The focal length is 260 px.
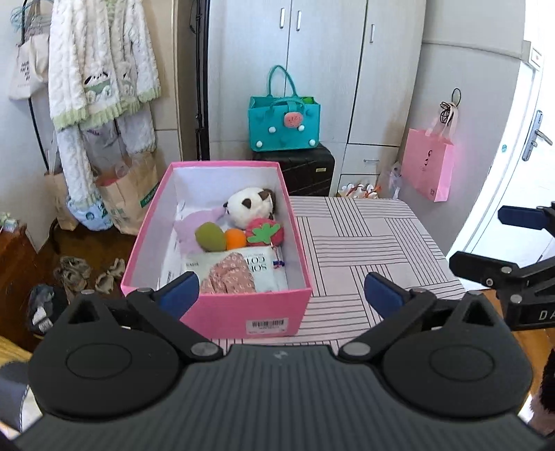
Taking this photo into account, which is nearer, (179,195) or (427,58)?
(179,195)

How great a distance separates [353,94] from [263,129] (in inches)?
19.78

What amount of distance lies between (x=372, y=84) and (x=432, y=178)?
54.1 centimetres

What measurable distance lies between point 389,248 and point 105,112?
3.186 feet

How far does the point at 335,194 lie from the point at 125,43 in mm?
1333

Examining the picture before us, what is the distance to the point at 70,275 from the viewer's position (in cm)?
96.3

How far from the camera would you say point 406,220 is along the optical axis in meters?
0.549

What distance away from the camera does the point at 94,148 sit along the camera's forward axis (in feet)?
3.798

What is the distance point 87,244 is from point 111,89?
958 millimetres

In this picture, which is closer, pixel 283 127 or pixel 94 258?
pixel 283 127

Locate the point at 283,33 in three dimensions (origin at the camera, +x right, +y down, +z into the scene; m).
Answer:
(0.020, -0.772, 0.911)

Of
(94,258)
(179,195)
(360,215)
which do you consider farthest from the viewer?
(94,258)

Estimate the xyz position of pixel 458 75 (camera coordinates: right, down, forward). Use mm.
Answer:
(780, -604, 801)

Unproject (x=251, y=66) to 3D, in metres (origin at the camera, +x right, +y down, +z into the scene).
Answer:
(-0.119, -0.640, 0.985)

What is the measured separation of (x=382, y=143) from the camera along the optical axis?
4.300 ft

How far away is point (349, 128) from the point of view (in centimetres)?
123.2

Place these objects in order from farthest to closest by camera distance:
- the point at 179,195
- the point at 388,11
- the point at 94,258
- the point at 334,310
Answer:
the point at 94,258 → the point at 388,11 → the point at 179,195 → the point at 334,310

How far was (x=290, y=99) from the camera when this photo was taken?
0.975 metres

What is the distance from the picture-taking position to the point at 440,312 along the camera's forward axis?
7.4 centimetres

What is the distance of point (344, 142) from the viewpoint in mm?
1277

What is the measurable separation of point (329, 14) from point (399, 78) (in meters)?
0.484

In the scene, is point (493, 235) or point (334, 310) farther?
point (493, 235)

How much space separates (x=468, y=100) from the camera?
0.770 m
